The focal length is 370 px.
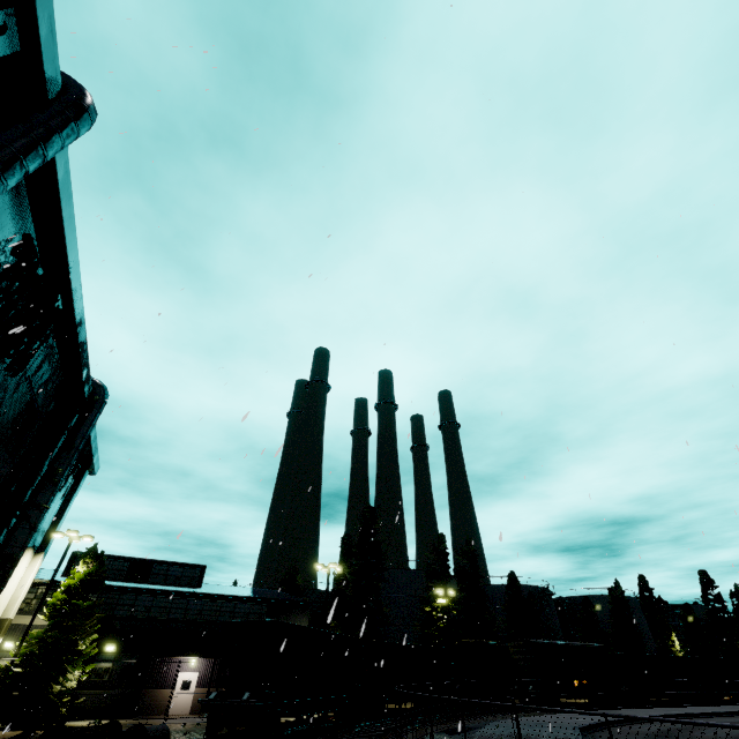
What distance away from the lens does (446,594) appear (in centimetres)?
4191

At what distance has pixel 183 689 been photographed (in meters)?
29.0

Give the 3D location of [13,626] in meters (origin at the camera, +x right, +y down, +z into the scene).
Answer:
(-24.55, 17.71, 25.47)

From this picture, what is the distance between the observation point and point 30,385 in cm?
1731

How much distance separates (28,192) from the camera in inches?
495

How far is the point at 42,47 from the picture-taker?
381 inches

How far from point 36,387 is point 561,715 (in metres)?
42.3

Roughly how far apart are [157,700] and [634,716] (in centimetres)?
3693

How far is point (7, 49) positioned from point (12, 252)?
6255 millimetres

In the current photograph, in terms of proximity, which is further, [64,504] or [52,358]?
[64,504]

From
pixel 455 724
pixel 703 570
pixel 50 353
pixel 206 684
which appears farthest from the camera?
pixel 703 570

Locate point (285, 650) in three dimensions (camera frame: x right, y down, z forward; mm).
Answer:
(-4060, 13637, 17922)

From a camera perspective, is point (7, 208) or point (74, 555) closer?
point (7, 208)

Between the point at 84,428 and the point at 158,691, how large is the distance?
2245 cm

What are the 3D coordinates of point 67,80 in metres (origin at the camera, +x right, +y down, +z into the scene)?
(-8.98, -8.60, 10.98)

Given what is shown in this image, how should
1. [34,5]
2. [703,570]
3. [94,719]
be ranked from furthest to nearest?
[703,570] → [94,719] → [34,5]

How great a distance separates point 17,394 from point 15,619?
20585 mm

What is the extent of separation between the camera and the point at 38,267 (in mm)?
14703

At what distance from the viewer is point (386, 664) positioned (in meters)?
27.7

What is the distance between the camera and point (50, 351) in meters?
18.0

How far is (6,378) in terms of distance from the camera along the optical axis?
15.0 m

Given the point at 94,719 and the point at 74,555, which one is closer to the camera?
the point at 94,719

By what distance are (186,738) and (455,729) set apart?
17.1 meters
